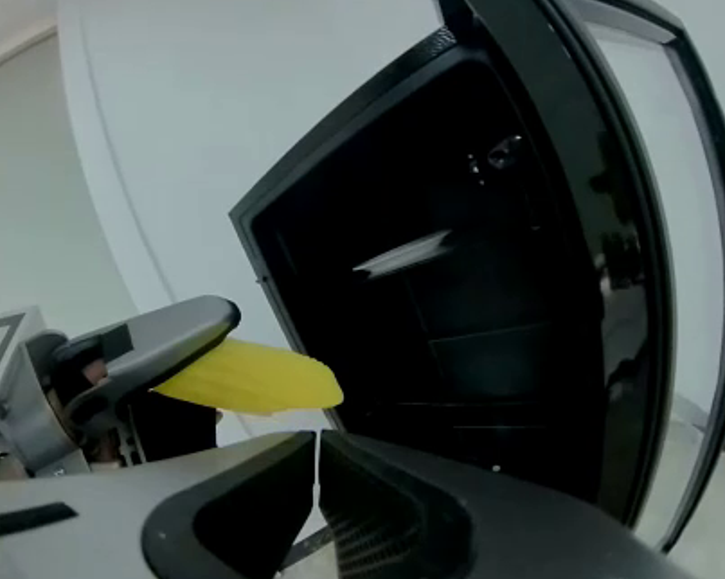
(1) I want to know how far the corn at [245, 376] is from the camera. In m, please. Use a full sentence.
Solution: Looking through the camera, the corn at [245, 376] is about 0.140 m away.
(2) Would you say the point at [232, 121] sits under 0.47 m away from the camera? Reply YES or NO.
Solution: NO
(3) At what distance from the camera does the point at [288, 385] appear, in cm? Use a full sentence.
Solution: The distance from the camera to the point at [288, 385] is 15.0 cm.
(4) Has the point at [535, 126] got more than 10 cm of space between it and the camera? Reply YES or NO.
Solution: YES
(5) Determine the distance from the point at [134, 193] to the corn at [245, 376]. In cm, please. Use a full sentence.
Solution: From the point at [134, 193] to the corn at [245, 376] it is 79.2 cm.
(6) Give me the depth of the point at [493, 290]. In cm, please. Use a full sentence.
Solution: In camera coordinates, the point at [493, 290] has a depth of 49.2 cm.
